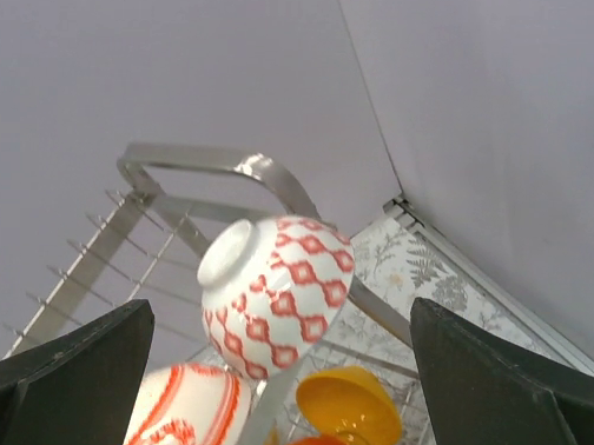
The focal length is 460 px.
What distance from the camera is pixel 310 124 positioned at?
0.644 m

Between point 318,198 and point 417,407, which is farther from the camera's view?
point 318,198

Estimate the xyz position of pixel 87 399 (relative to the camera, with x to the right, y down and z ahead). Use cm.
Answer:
(-4.6, 3.9, 9.7)

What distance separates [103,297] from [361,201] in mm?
429

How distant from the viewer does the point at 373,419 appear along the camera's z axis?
520 millimetres

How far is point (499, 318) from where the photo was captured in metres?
0.614

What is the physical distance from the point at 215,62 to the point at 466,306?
456mm

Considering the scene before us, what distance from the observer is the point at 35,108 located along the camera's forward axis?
474 millimetres

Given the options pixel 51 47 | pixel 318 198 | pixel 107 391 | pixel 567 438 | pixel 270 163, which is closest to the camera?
pixel 567 438

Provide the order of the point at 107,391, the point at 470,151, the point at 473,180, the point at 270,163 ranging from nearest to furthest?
the point at 107,391
the point at 270,163
the point at 470,151
the point at 473,180

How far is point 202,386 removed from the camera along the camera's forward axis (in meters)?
0.238

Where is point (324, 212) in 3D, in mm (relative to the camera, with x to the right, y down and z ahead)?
(45, -16, 759)

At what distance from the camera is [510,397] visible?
0.271 ft

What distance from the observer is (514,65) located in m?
0.380

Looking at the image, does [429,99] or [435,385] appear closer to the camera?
[435,385]

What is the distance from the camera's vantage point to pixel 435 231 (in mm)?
755

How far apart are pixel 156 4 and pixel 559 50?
1.205ft

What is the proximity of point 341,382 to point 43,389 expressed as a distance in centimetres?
45.8

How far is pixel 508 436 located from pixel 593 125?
1.104 feet

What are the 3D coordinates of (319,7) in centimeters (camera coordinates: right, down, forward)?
(2.7, -25.1, 55.6)

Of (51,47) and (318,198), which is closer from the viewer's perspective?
(51,47)

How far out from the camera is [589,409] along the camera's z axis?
0.208 feet

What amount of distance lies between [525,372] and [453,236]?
26.07 inches
